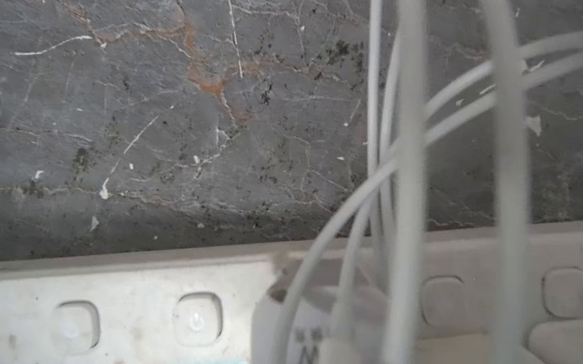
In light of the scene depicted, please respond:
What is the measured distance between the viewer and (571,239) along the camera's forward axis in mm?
135

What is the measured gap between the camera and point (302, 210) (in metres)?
0.176

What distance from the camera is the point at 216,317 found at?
0.149 m

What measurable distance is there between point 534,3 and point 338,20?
8.3 centimetres

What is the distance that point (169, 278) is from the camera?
150 millimetres

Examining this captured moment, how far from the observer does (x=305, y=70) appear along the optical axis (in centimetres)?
17.5

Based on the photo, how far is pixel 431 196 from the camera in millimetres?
171

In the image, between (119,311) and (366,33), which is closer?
(119,311)

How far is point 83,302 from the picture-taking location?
153 mm

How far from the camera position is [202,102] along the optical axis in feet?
0.587

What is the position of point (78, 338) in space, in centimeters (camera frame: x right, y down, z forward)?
(-7.1, 4.9, 15.3)

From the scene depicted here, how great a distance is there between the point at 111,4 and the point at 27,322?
0.389ft

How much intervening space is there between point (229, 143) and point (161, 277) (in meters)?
0.056

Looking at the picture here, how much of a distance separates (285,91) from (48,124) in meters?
0.099

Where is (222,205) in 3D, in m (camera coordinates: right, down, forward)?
(-0.028, 0.009, 0.179)

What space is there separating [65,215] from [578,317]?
0.644 feet

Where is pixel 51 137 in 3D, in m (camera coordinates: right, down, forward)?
(-0.099, -0.018, 0.185)

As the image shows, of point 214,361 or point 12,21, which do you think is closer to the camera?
point 214,361

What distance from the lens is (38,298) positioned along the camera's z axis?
15.4cm

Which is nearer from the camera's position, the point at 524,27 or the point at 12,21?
the point at 524,27

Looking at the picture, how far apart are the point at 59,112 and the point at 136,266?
3.02 inches
